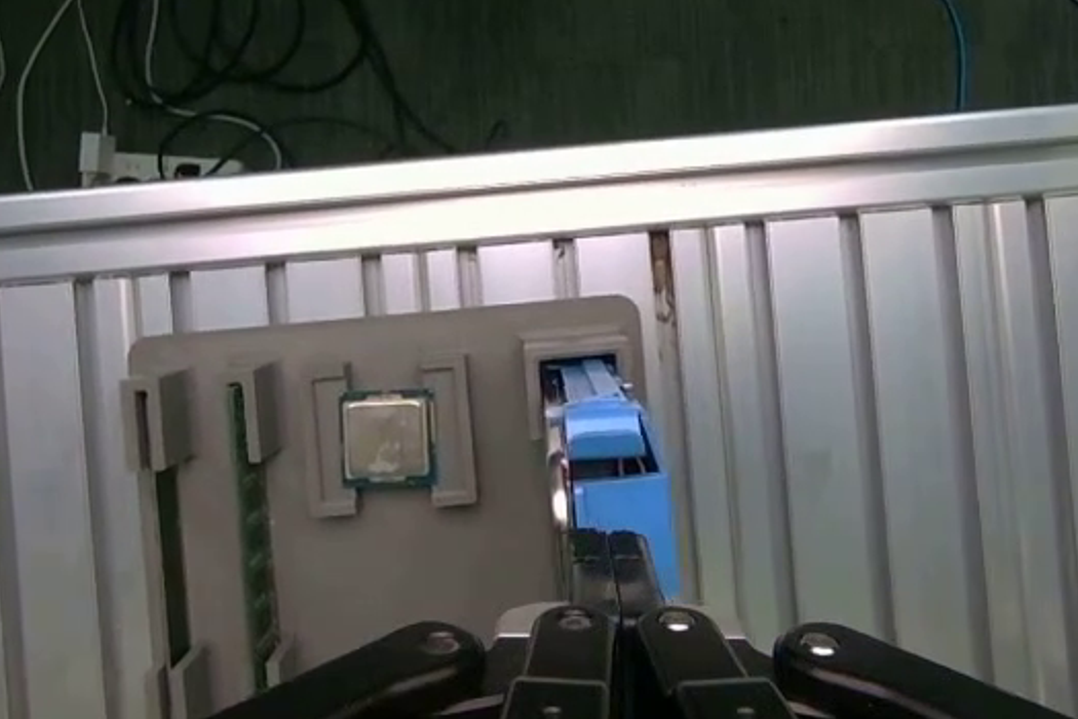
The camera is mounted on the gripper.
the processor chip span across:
1.3 in
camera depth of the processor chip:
12.3 in
